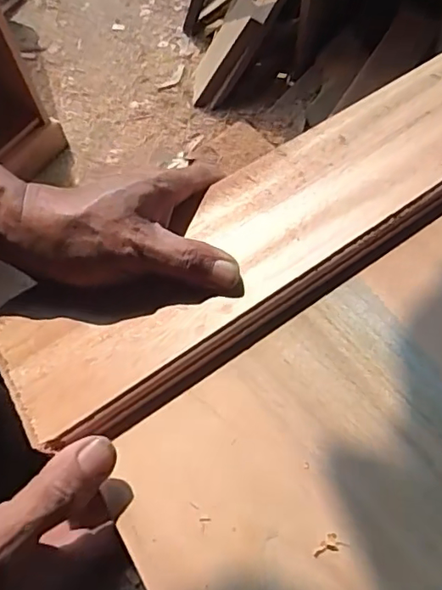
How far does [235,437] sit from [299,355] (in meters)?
0.054

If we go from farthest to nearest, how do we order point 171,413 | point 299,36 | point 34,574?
point 299,36, point 171,413, point 34,574

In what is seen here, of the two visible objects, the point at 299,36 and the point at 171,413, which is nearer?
the point at 171,413

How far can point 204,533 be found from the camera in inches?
10.25

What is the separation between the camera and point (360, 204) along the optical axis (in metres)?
0.314

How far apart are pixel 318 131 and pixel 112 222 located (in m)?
0.155

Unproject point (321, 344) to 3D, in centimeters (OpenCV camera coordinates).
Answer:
(5.5, 2.6, 29.4)

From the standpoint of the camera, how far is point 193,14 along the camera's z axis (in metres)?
1.776

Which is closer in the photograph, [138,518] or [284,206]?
[138,518]

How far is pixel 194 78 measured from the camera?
5.317 ft

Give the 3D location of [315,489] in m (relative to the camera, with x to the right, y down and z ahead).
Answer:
(0.045, 0.091, 0.263)

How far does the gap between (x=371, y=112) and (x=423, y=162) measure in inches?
2.04

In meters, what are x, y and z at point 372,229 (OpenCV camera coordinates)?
(0.089, -0.038, 0.307)

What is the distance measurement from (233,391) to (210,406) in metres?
0.014

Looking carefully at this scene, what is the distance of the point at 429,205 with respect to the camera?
1.045 ft

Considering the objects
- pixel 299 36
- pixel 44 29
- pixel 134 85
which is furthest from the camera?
pixel 44 29

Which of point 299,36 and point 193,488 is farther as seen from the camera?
point 299,36

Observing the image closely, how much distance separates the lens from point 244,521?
260mm

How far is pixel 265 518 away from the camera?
260 mm

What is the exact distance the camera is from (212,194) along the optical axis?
0.330 meters

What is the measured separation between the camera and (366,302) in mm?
302

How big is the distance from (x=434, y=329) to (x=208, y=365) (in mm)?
124

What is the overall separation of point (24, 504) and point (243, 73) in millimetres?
1509
